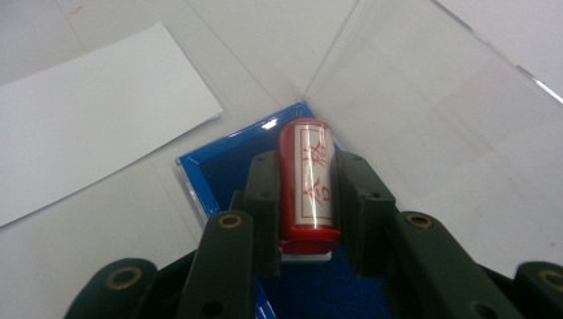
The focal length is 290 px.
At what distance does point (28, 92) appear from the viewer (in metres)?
0.197

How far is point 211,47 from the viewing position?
0.735ft

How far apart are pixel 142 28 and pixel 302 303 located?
0.233 metres

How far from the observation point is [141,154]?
17.6cm

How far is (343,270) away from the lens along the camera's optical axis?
138 millimetres

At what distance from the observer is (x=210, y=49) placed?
0.223 meters

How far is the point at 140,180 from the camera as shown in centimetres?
17.1

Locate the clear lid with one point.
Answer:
(426, 112)

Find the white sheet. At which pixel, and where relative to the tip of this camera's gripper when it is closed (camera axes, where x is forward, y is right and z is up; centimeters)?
(93,112), offset (7.8, -13.3, 3.8)

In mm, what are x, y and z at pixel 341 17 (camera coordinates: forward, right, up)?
(246, 52, 121)

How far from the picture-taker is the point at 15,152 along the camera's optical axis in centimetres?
17.5

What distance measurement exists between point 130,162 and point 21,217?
0.062 metres

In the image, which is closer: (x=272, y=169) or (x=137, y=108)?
(x=272, y=169)

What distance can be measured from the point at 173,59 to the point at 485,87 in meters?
0.234

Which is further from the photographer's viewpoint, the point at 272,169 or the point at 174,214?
the point at 174,214

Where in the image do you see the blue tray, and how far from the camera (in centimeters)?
(219,174), 15.9 centimeters

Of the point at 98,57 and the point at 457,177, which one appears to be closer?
the point at 457,177

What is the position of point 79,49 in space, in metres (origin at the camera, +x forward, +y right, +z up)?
(0.218, -0.154, 0.083)

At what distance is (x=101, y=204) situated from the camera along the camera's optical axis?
16.3 centimetres

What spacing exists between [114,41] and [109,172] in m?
0.116
